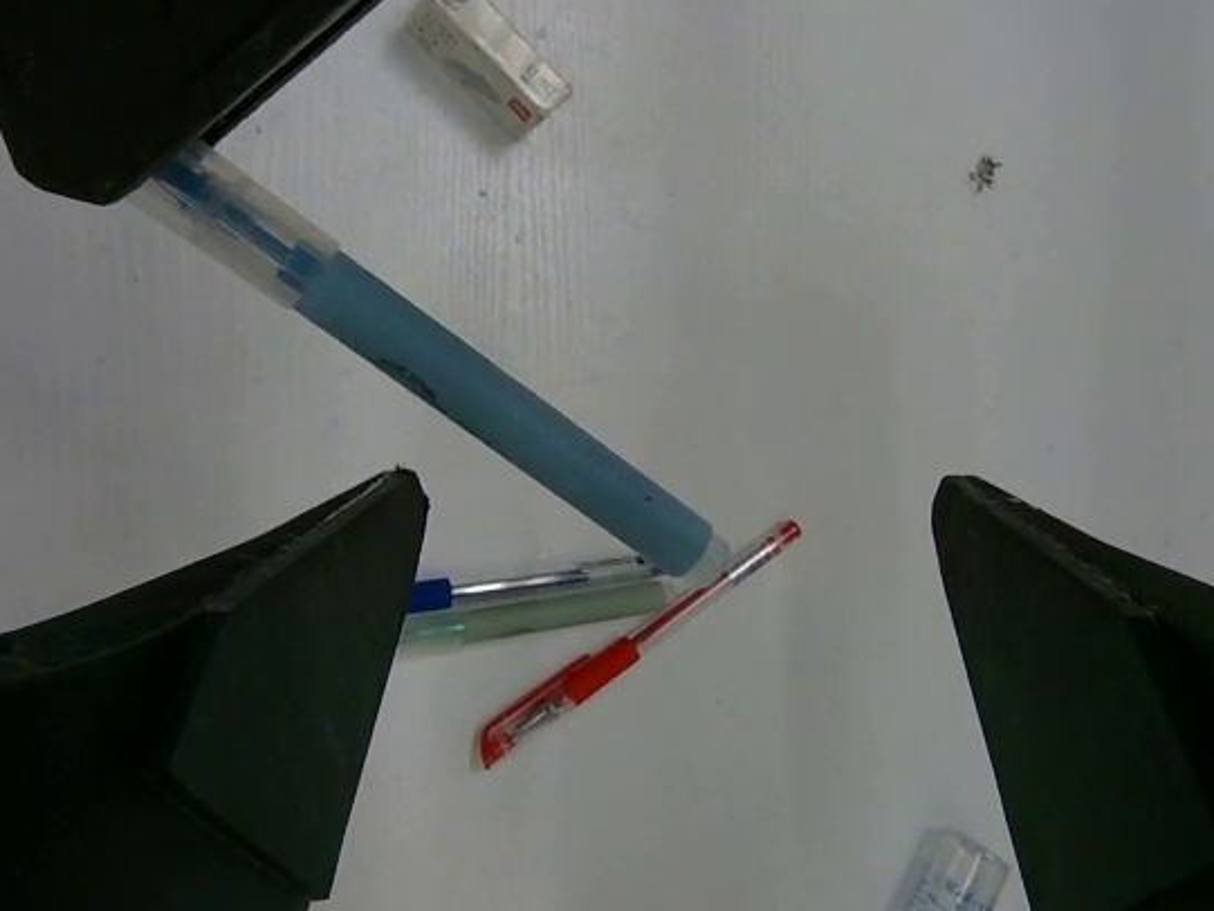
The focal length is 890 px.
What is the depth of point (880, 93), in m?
0.393
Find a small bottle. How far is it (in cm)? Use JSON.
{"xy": [957, 876], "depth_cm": 37.6}
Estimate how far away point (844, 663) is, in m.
0.378
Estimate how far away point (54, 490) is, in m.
0.250
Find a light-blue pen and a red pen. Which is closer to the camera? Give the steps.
Light-blue pen: pixel (203, 194), depth ≈ 12.0 cm
Red pen: pixel (593, 674), depth ≈ 31.8 cm
Depths: 12.0 < 31.8
Closer: light-blue pen
